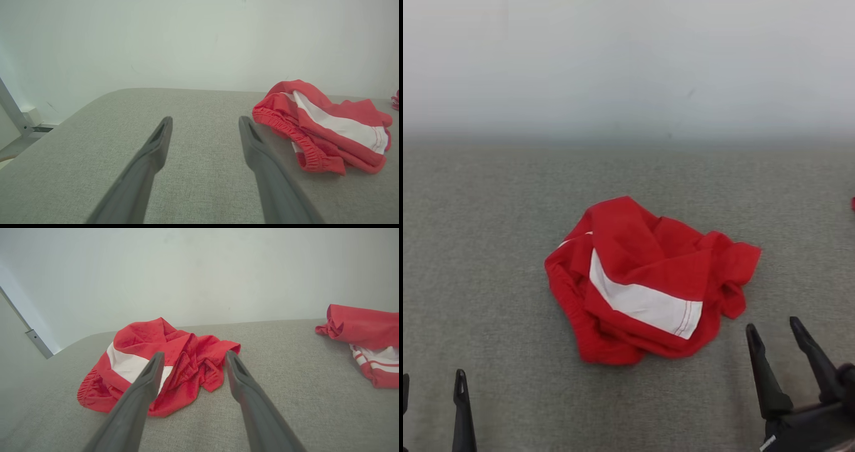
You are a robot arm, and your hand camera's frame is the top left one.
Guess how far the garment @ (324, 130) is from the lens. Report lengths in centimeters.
20.3
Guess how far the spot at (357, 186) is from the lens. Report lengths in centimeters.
19.5
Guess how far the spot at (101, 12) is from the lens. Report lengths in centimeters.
56.7
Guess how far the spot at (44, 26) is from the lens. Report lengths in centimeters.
60.6
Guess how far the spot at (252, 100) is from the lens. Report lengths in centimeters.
40.1
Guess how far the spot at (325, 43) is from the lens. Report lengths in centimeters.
53.4
